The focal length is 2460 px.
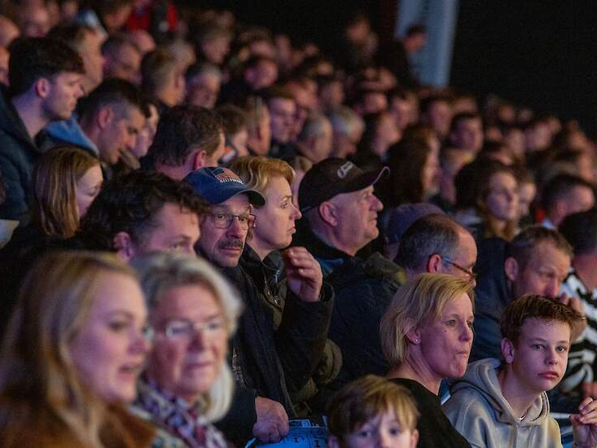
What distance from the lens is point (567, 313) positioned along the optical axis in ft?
26.7

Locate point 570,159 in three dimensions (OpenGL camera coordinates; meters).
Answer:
(2.03, 0.48, -18.32)

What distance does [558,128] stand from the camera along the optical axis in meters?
25.9

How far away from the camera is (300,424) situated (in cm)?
735

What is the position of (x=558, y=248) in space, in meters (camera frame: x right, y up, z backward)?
(1.14, -0.11, -10.79)

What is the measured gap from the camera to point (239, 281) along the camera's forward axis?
7.60 metres

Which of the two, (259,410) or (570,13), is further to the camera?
(570,13)

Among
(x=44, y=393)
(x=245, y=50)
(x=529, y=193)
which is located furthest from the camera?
(x=245, y=50)

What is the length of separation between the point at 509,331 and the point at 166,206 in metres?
2.38

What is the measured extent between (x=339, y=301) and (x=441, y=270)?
24.5 inches

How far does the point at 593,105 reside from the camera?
32.6 m

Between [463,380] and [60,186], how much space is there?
63.7 inches

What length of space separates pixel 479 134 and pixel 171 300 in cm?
1388

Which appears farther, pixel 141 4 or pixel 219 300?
pixel 141 4

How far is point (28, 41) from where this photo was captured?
10588 millimetres

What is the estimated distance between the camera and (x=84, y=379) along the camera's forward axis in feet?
15.1

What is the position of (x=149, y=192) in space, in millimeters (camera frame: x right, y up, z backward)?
(-375, 79, -6178)

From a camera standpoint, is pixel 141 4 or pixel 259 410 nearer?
pixel 259 410

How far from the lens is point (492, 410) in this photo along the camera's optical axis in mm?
7859

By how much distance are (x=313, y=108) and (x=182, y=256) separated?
35.5ft

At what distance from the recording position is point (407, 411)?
19.6 feet

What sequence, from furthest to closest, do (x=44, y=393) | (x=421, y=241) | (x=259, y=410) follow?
(x=421, y=241) > (x=259, y=410) > (x=44, y=393)

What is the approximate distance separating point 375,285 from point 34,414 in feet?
15.6
